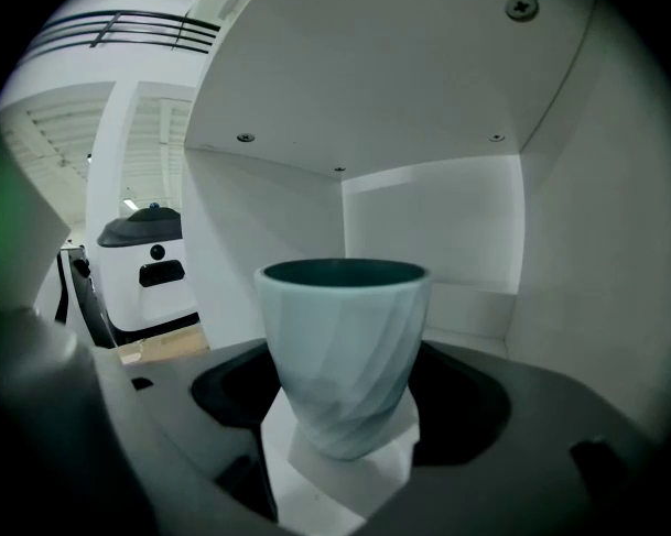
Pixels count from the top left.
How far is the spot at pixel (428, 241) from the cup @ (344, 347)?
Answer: Just about 215 millimeters.
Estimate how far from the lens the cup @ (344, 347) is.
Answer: Its depth is about 46 millimeters.
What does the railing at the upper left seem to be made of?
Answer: It seems to be made of dark-painted metal.
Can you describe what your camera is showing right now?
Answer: A pale cup with a dark inside sits between dark gripper parts in front of a white compartment, with a white and black machine and a railing in the background on the left.
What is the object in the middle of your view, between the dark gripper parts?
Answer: A pale cup
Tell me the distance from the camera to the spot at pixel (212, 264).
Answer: Looks like 137 millimeters.
